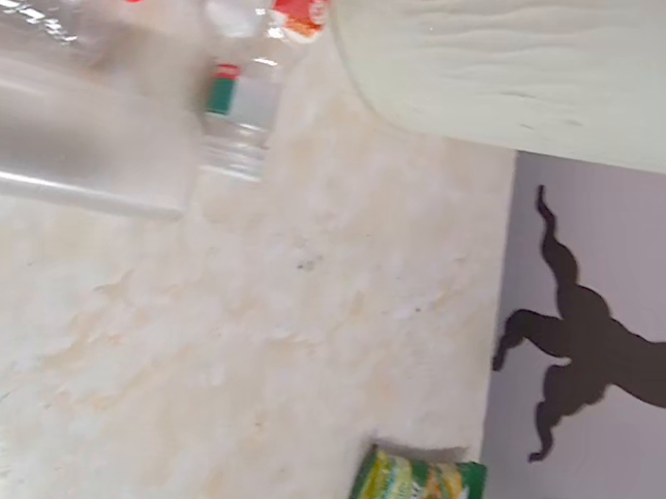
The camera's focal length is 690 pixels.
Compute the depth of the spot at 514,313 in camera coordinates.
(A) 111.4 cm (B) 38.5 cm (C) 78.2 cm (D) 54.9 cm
C
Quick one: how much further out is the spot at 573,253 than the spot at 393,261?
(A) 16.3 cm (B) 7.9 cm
A
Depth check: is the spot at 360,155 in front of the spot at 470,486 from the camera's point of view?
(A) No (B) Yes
B
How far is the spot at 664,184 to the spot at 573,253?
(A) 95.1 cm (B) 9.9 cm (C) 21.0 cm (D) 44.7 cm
B
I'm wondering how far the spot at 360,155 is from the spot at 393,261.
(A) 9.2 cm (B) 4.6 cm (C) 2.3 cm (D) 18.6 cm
A
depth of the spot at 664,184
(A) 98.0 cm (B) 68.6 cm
B
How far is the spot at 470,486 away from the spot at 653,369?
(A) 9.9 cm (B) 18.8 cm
B
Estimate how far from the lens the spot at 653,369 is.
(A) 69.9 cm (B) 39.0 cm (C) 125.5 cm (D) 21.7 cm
A
